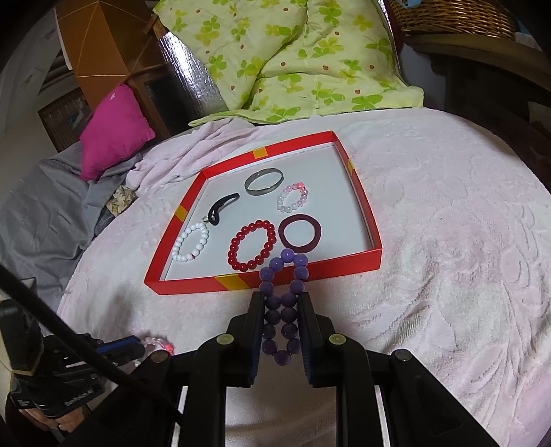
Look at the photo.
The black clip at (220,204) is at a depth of 31.9 cm.
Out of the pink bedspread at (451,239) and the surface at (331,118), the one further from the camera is the surface at (331,118).
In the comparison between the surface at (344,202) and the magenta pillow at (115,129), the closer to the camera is the surface at (344,202).
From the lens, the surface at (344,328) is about 15.1 cm away.
